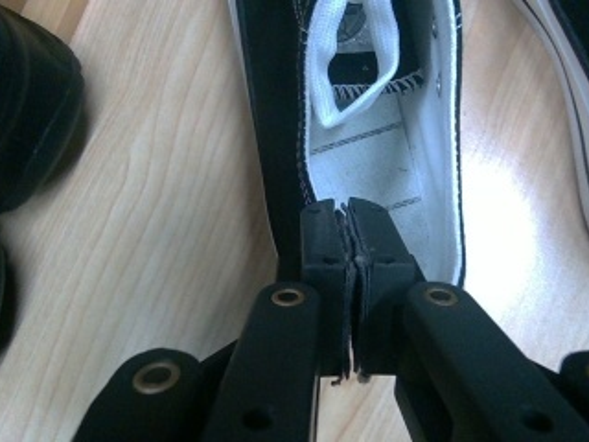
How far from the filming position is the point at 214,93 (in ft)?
0.606

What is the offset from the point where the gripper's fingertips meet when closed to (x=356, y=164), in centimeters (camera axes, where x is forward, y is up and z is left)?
(5.0, 3.1, -1.3)

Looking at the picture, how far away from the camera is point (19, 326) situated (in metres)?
0.186

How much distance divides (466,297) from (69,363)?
179 millimetres

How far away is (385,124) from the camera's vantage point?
0.162 m

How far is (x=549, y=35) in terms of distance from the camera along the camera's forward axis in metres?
0.156

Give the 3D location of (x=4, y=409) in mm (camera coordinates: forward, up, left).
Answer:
(183, -86, 132)

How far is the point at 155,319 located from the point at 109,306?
2.3 centimetres

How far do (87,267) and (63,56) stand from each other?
0.092 m

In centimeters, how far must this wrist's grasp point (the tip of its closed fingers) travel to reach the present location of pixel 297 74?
6.3

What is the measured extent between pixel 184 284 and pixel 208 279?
1.1 centimetres

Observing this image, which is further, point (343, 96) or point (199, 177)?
point (199, 177)

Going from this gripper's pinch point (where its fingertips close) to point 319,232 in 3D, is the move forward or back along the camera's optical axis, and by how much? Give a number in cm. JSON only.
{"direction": "back", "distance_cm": 2.2}

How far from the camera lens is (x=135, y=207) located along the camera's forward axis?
0.184 metres

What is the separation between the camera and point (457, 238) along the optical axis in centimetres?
14.2

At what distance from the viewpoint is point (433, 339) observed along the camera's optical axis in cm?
6.3

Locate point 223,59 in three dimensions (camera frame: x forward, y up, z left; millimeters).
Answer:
(186, 75, 33)

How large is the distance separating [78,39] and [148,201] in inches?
3.50

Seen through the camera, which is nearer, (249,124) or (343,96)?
(343,96)

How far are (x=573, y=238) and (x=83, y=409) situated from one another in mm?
222

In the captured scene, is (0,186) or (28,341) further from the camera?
(28,341)

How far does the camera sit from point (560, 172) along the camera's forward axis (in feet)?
0.532

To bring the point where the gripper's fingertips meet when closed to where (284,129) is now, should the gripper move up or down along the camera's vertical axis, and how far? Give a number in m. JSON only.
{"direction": "up", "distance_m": 0.040}

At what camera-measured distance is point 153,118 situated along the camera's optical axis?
0.187 m

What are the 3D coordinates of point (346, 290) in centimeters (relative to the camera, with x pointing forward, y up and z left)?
(8.1, -1.4, -1.1)
